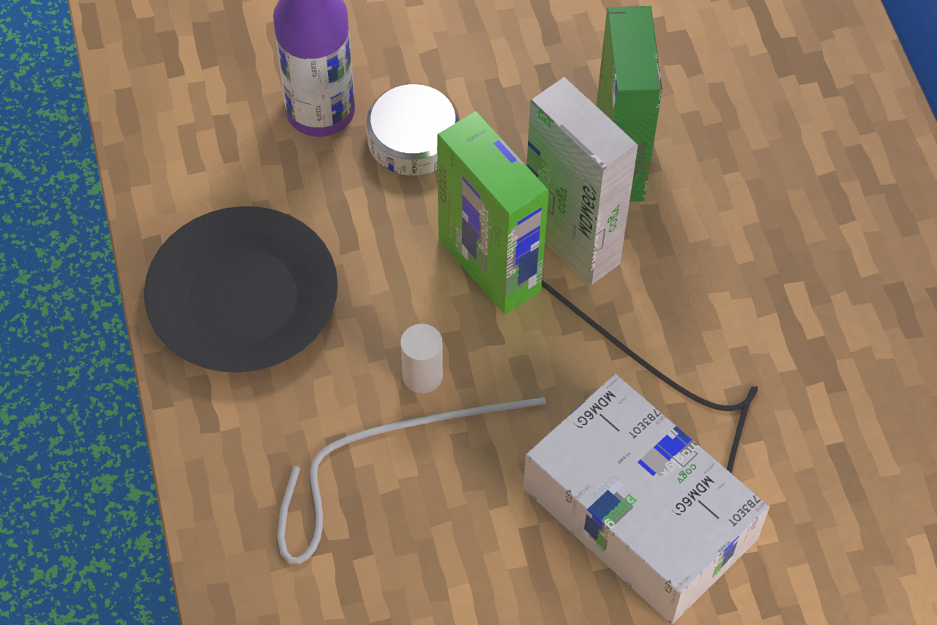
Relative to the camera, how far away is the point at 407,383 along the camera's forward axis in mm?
1575

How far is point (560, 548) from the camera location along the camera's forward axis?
150.8cm

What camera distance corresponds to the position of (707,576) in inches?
57.15

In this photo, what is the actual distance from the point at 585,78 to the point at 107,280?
2.876 ft

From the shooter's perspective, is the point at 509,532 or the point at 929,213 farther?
the point at 929,213

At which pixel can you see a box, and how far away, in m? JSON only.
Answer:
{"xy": [491, 211], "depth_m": 1.507}

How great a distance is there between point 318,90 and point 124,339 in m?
0.787

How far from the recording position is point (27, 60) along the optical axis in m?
2.559

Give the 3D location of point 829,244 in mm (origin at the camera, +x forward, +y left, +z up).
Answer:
(1656, -324, 62)

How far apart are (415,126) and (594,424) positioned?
35.3 cm

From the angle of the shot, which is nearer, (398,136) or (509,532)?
(509,532)

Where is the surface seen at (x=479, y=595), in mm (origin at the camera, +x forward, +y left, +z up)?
(1487, -9, -228)

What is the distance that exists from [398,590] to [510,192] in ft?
1.095

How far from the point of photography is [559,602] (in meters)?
1.484

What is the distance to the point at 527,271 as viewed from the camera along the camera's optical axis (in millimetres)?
1580

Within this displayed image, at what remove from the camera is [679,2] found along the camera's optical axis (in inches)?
70.63

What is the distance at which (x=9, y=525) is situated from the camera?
221.0 cm

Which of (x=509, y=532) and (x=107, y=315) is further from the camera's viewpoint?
(x=107, y=315)
